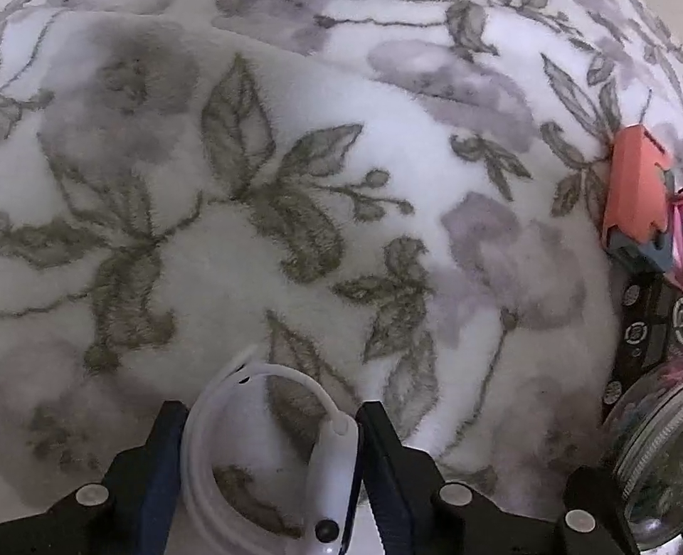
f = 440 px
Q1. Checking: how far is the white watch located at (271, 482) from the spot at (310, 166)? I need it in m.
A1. 0.102 m

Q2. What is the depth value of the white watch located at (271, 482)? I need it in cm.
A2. 11.9 cm

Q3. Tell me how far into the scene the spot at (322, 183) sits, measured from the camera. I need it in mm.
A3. 144 mm

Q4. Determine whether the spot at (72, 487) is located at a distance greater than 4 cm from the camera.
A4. Yes

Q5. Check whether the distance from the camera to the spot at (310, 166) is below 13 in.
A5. Yes

